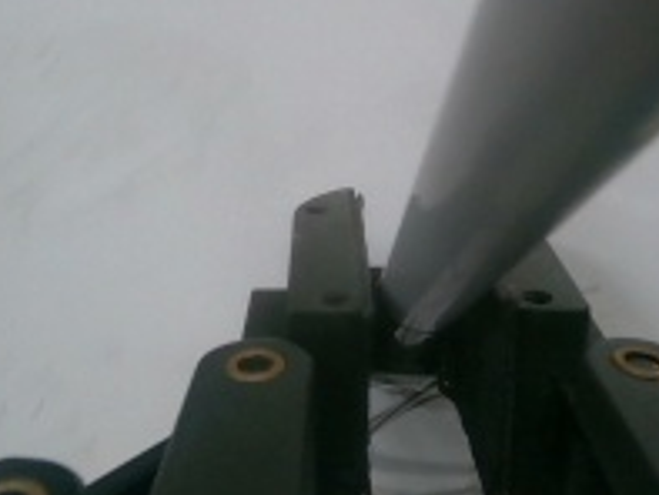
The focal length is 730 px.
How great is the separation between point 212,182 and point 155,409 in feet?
0.164

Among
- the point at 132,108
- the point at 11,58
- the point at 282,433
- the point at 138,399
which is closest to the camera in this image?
the point at 282,433

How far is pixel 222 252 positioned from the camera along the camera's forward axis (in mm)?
156

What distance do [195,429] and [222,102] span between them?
11.4 centimetres

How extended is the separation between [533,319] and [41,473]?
0.161 ft

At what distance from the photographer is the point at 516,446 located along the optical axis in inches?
3.12

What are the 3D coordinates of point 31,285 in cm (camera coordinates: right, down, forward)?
(-7.2, 0.9, 17.8)

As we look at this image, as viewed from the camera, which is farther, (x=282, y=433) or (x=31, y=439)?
(x=31, y=439)

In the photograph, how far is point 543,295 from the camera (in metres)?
0.079

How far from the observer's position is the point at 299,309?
0.080 meters

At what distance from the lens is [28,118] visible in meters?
0.194

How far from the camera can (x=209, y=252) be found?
0.158m

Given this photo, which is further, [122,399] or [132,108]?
[132,108]

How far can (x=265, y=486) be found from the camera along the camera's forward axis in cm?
5.8

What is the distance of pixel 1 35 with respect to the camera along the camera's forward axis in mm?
210

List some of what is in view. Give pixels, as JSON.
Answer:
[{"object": "grey marker", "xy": [620, 25]}]

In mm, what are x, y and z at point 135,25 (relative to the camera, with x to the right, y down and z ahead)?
(-50, -57, 185)
